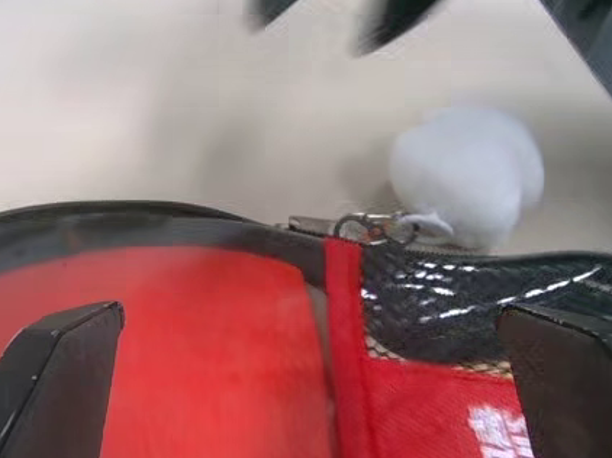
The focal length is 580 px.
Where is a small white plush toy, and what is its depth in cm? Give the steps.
Location: (466, 168)
Edges: (390, 178), (543, 178)
Span in pixels = 543 − 390 = 153 px
True span ≈ 5.7 cm
Depth = focal length × true span / span in pixels = 580 × 5.7 / 153 = 21.6 cm
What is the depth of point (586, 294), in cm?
17.1
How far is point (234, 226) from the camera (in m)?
0.207
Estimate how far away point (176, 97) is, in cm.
30.7
